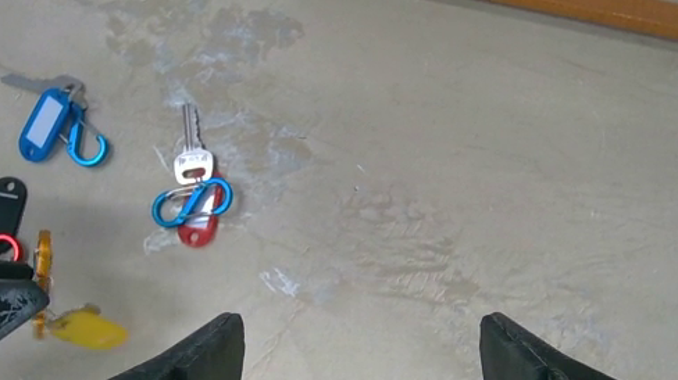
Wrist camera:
(1) Is the TCP nearer the yellow-tagged key located at (x=82, y=326) or the black tag?
Solution: If you compare the yellow-tagged key located at (x=82, y=326) and the black tag, the one nearest the gripper jaws is the yellow-tagged key.
(2) If we only count the gripper's forward direction, how far is the blue clip located at (x=196, y=192) from the fingertips, in inches?
Solution: Depth-wise, along the approach, the blue clip located at (x=196, y=192) lies in front of the fingers by 6.2 inches.
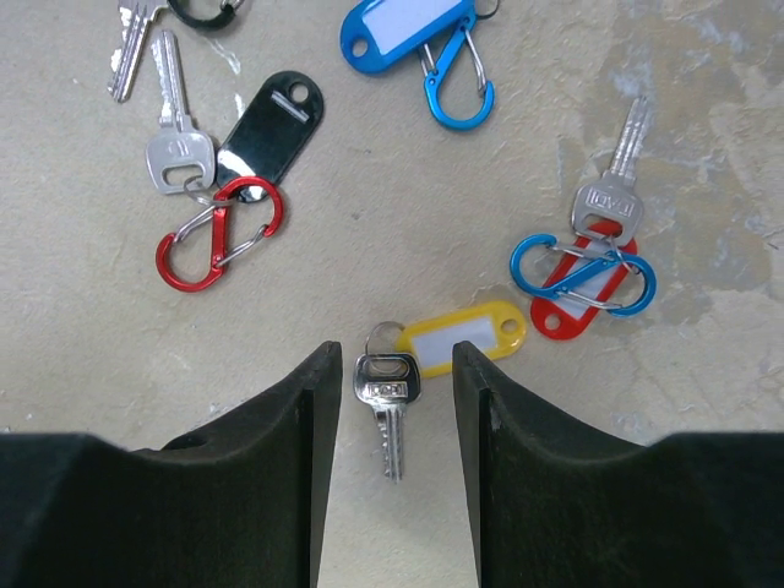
(3) Is the TCP nearer the yellow-tagged key or the black tag?
Solution: If you compare the yellow-tagged key and the black tag, the one nearest the gripper jaws is the yellow-tagged key.
(4) If we only count the gripper's forward direction, how far is the blue clip located at (x=603, y=262) from the fingertips, in inches?
Solution: Depth-wise, along the approach, the blue clip located at (x=603, y=262) lies in front of the fingers by 1.4 inches.
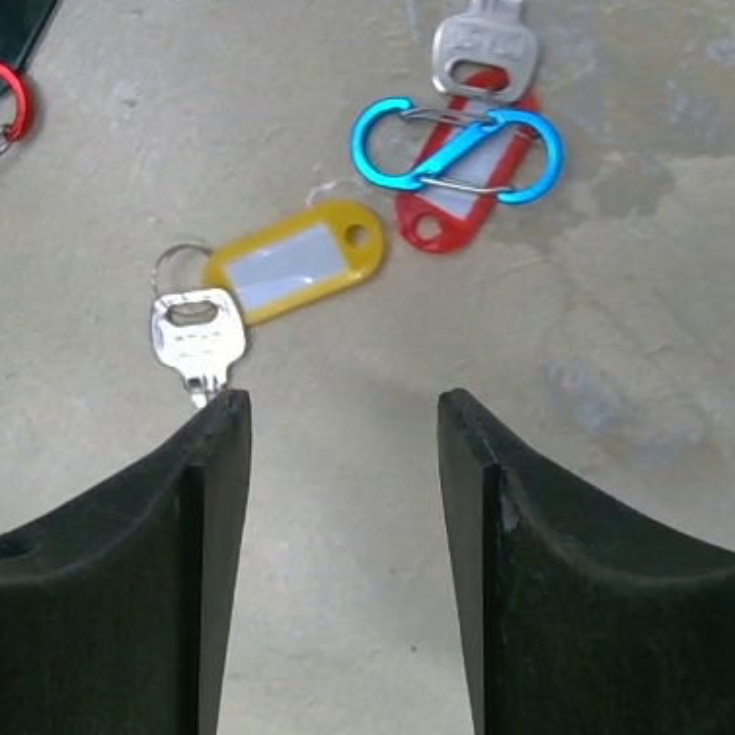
(5) Is the TCP nearer the black tag located at (x=8, y=0) or the blue clip located at (x=476, y=127)?
Solution: If you compare the black tag located at (x=8, y=0) and the blue clip located at (x=476, y=127), the one nearest the gripper jaws is the blue clip.
(6) If we only count the gripper's forward direction, how far is the yellow-tagged key from the fingertips, in inches?
Solution: Depth-wise, along the approach, the yellow-tagged key lies in front of the fingers by 2.2 inches.
